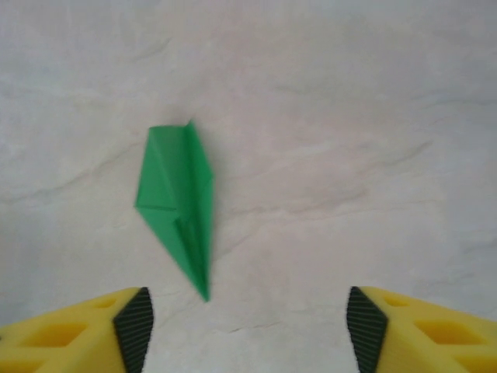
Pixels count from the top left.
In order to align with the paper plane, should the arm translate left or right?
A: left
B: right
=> A
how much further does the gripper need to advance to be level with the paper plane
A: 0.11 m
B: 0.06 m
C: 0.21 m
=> C
